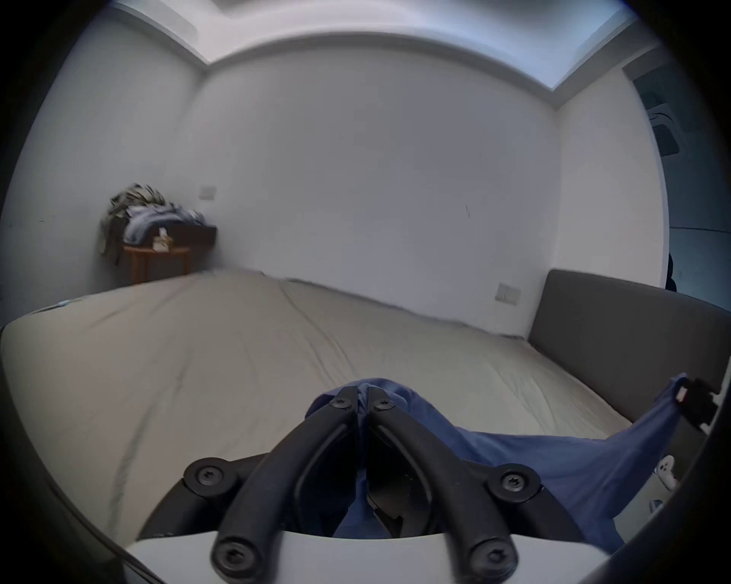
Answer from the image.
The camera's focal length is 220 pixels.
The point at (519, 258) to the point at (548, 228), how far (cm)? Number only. 33.1
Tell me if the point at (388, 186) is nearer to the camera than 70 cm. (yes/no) no
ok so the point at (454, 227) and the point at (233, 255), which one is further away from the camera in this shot point at (233, 255)
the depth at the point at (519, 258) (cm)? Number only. 111.6
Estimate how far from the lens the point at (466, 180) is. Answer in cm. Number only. 107.3
